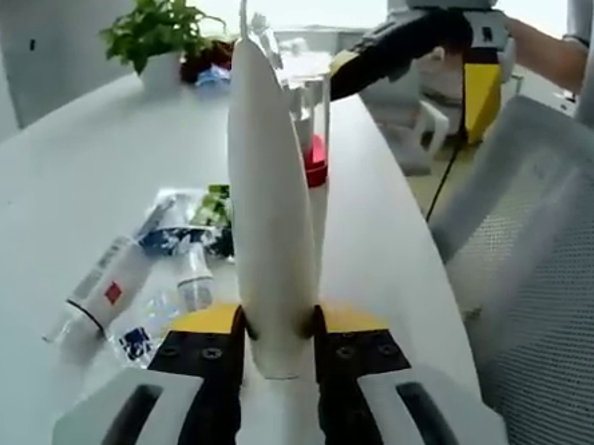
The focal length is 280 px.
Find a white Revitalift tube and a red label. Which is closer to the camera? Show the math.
White Revitalift tube: pixel (273, 233), depth ~ 8.5 cm
Red label: pixel (113, 293), depth ~ 19.0 cm
Depths: 8.5 < 19.0
Closer to the camera: white Revitalift tube
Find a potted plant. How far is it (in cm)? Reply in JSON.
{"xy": [157, 35], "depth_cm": 67.9}
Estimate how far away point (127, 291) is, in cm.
20.4
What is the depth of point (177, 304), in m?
0.201
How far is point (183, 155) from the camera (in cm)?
42.4
